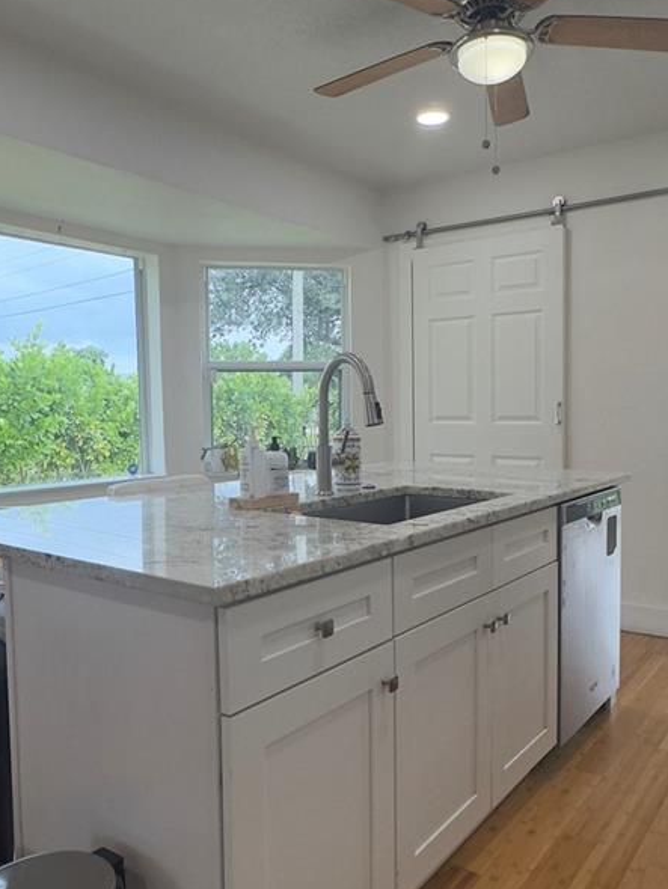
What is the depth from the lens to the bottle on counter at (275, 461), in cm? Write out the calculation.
Edge pixels: (274, 436), (281, 493)
Physical size across the view ≈ 16.2 cm
Size in pixels = sqrt((281 - 274)^2 + (493 - 436)^2) = 57 px
Focal length ≈ 700 px
Distance from the camera = focal length * physical size / size in pixels = 700 * 16.2 / 57 = 198.9 cm
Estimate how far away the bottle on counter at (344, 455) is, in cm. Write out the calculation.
Edge pixels: (346, 424), (346, 492)
Physical size across the view ≈ 25.5 cm
Size in pixels = 492 - 424 = 68 px
Distance from the camera = focal length * physical size / size in pixels = 700 * 25.5 / 68 = 262.5 cm
